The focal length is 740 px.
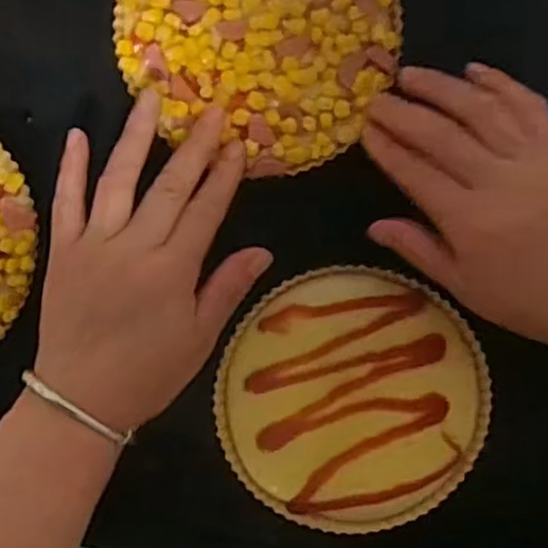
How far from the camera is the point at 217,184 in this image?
1.252ft

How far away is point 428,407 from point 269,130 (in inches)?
6.90

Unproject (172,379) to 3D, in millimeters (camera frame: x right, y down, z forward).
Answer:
(-51, 53, 367)

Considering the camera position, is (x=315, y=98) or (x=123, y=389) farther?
(x=315, y=98)

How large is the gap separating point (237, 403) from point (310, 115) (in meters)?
0.165

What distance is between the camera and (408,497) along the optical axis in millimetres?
419

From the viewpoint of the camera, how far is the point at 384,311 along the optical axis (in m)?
0.413

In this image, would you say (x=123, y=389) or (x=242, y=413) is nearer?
(x=123, y=389)

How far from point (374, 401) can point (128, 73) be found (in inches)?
8.83

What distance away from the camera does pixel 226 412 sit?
0.422m

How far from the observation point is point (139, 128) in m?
0.374

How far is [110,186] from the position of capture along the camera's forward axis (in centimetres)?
36.6

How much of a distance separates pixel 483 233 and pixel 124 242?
172 millimetres

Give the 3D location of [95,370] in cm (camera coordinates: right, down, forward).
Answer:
(-8.4, 4.6, 34.9)

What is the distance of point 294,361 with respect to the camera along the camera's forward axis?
42.0 centimetres

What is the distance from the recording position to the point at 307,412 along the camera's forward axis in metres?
0.422

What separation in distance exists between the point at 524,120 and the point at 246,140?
0.140 metres

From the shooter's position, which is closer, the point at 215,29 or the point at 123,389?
the point at 123,389

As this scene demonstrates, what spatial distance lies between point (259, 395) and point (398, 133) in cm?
16.4

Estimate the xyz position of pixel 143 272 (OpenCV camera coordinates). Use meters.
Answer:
(-0.063, 0.000, 0.356)

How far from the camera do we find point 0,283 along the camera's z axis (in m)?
0.415
